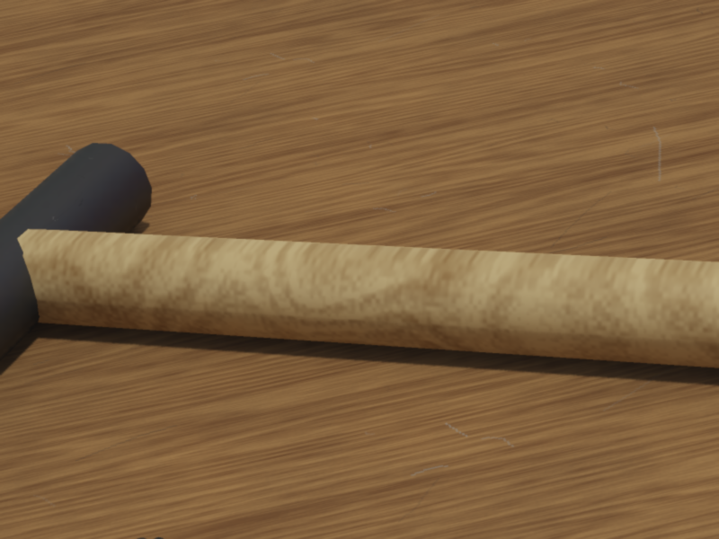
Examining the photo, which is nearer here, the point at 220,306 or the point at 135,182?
the point at 220,306

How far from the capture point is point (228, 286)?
565 mm

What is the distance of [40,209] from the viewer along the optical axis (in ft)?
1.991

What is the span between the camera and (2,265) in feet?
1.914

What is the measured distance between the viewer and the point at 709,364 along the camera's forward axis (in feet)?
1.725

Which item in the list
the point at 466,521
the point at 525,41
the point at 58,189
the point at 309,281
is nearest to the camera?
the point at 466,521

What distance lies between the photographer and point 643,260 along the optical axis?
53.3 centimetres

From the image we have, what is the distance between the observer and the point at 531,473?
0.504 meters

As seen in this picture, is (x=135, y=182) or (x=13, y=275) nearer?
(x=13, y=275)

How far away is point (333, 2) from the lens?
0.799 metres

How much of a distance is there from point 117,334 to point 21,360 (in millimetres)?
26

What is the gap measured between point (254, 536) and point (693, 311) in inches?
4.44

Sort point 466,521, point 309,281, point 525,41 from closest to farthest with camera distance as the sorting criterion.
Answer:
point 466,521
point 309,281
point 525,41

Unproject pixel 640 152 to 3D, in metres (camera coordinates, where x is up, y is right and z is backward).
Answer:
(0.033, 0.080, -0.649)

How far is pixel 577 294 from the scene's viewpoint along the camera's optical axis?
530mm

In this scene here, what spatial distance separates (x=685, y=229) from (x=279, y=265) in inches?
4.47

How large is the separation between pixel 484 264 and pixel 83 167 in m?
0.139

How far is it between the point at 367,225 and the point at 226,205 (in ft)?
0.159

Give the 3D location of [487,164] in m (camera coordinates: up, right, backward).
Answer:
(0.030, 0.037, -0.656)

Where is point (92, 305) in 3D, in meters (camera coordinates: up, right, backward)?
(-0.009, -0.069, -0.583)

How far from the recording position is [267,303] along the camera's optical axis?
562mm
